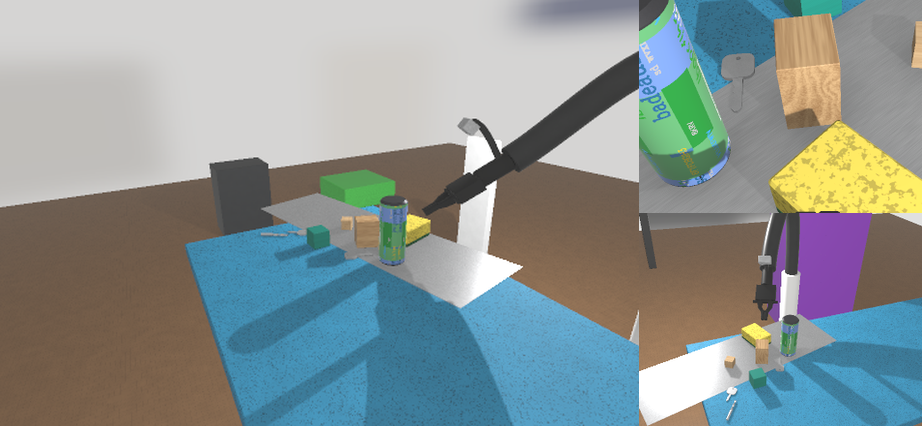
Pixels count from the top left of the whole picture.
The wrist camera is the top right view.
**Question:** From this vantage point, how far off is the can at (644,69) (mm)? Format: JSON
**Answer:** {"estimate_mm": 195}

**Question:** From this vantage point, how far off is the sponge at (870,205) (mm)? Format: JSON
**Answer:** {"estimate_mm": 214}

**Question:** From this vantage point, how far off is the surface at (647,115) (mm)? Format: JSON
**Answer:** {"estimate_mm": 217}

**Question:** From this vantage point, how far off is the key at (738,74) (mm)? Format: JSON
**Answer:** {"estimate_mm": 335}

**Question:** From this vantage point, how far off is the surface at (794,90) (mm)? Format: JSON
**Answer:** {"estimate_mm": 266}

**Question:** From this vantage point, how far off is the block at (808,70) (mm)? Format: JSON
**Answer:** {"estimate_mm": 252}

